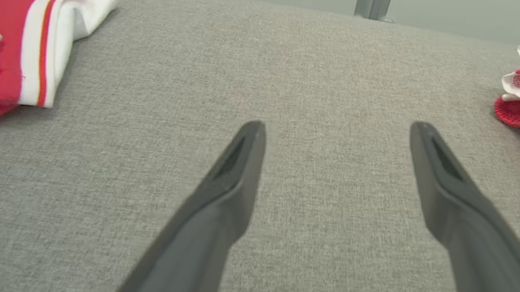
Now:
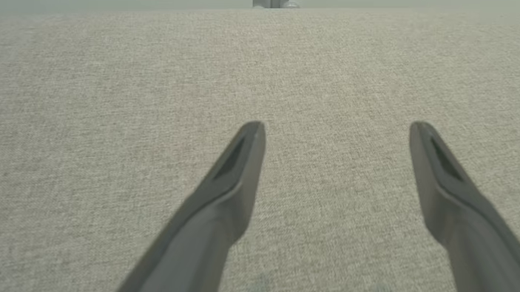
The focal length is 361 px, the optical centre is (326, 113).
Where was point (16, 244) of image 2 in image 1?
[215, 148]
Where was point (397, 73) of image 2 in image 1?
[486, 96]
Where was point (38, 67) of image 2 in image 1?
[216, 34]
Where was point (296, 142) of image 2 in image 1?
[401, 129]
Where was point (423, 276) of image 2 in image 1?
hidden
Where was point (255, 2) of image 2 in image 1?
[356, 13]
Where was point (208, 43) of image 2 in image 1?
[336, 41]
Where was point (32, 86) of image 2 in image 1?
[213, 46]
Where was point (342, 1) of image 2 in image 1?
[434, 23]
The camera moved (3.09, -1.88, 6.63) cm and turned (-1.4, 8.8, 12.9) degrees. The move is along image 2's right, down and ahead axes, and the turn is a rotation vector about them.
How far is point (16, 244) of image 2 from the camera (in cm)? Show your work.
In image 1: (215, 148)
Lens distortion: too large to triangulate
Depth by eye ≈ 14.0 cm
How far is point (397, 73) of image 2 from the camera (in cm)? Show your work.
In image 1: (486, 96)
Lens distortion: small
Corrected for the turn = (486, 96) rotated by (1.4, -8.8, -12.9) degrees = (416, 61)
Parallax in x = 416 − 397 = 19 px
Pixels from centre = 416 − 326 = 90 px
Depth = (focal length × move right − pixels from centre × move ahead) ÷ parallax = (361 × 3.09 − 90 × 6.63) ÷ 19 = (1115.49 − 596.7) ÷ 19 = 518.79 ÷ 19 = 27.3 cm
